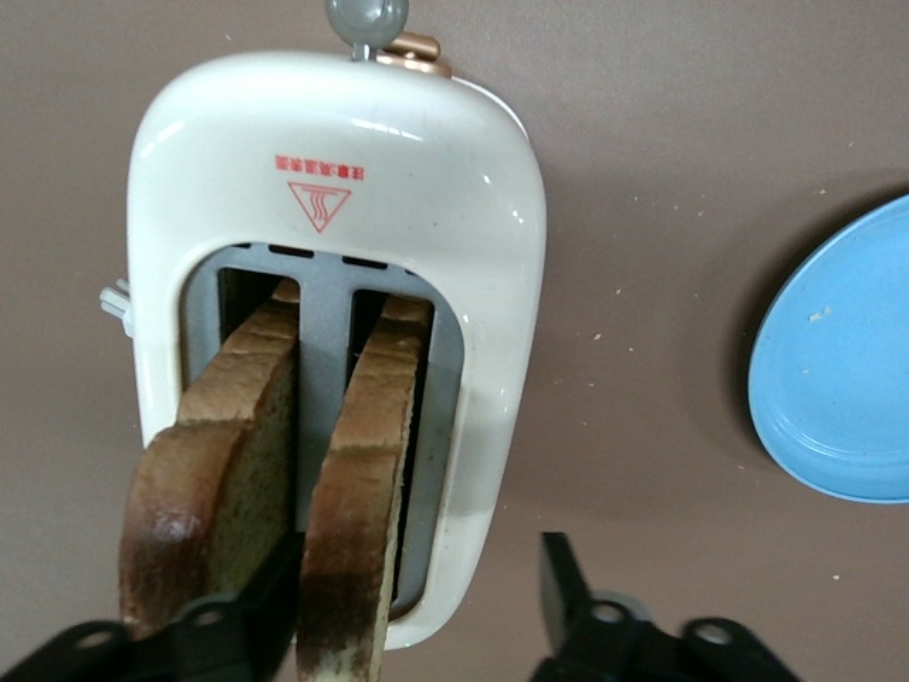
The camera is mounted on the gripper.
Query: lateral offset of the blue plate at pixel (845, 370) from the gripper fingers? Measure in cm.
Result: 24.1 cm to the right
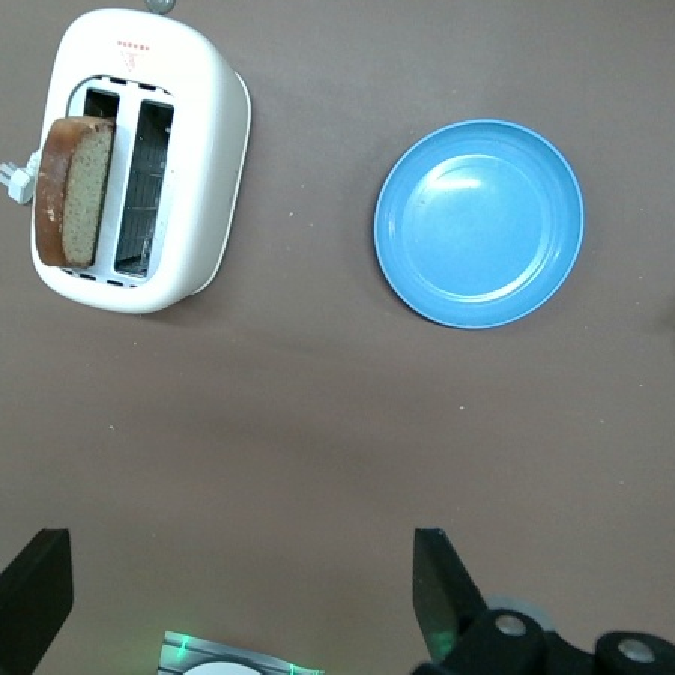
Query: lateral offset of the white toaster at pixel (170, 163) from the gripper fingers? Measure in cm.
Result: 7.1 cm to the left
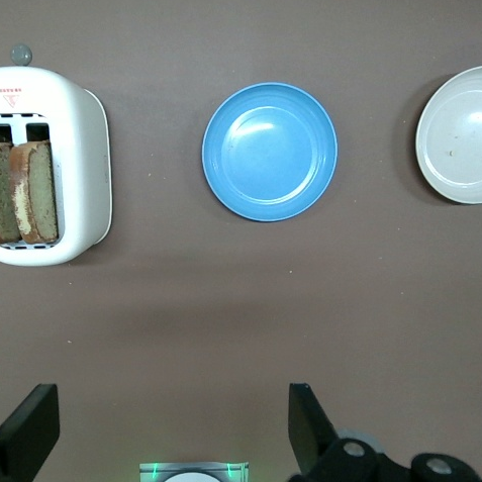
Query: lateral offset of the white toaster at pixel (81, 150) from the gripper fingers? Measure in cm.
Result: 12.4 cm to the left
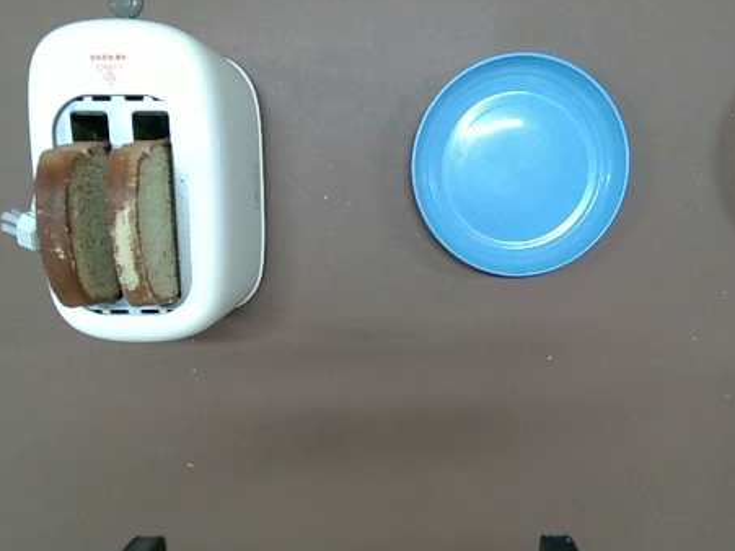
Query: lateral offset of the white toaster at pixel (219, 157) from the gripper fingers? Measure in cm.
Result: 11.3 cm to the left
